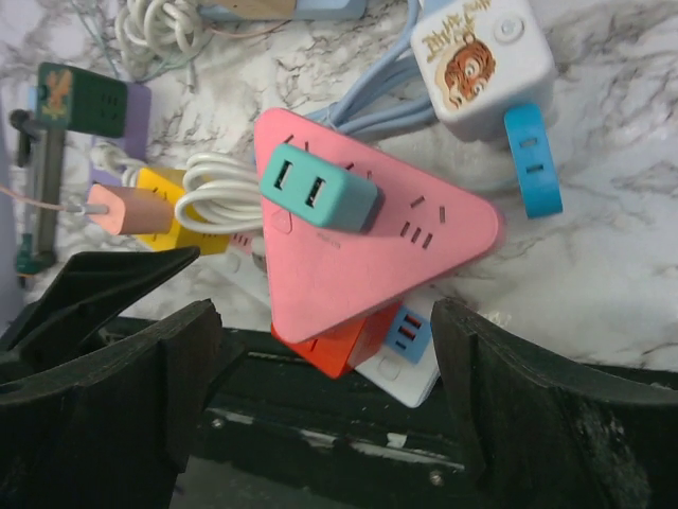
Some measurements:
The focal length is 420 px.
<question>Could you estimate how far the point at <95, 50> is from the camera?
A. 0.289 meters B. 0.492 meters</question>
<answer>B. 0.492 meters</answer>
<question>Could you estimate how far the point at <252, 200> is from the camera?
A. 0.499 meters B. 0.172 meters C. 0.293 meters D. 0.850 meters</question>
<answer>C. 0.293 meters</answer>
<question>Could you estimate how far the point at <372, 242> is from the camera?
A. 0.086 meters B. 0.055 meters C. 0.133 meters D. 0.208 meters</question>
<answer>D. 0.208 meters</answer>
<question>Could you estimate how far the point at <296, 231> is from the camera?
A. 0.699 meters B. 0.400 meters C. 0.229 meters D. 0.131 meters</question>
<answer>C. 0.229 meters</answer>
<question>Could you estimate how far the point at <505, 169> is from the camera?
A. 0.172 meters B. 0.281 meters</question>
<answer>B. 0.281 meters</answer>
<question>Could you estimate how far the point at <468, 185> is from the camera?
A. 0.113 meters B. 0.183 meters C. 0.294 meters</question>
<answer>C. 0.294 meters</answer>
